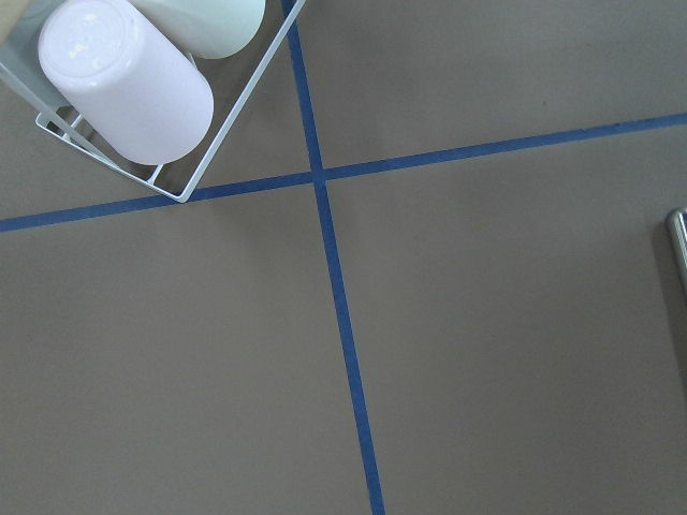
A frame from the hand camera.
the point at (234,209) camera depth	40.6 cm
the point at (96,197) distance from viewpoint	40.2 cm
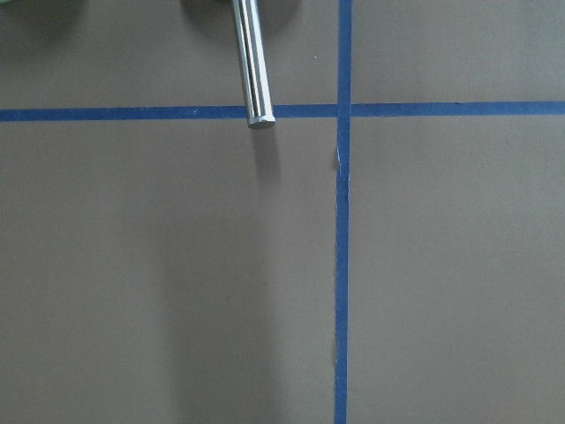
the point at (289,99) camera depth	32.3 cm
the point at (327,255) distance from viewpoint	33.0 cm
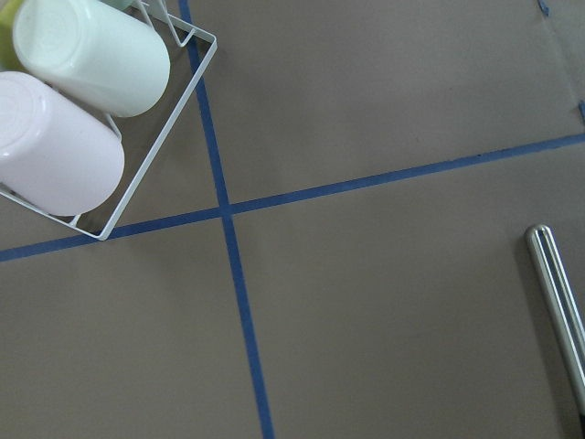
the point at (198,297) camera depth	35.8 cm
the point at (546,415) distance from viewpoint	37.3 cm
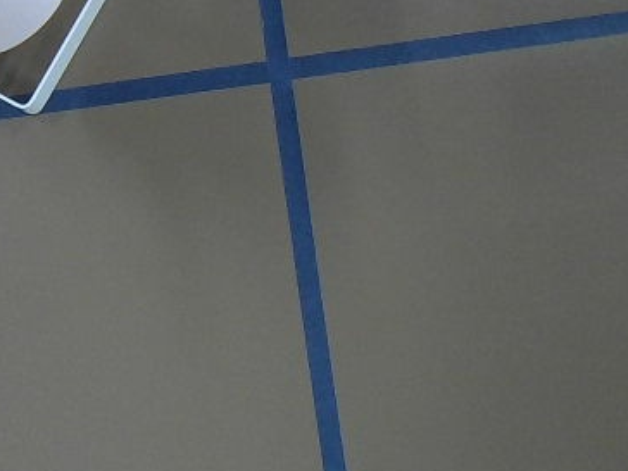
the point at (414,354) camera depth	35.7 cm
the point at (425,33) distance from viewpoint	36.4 cm
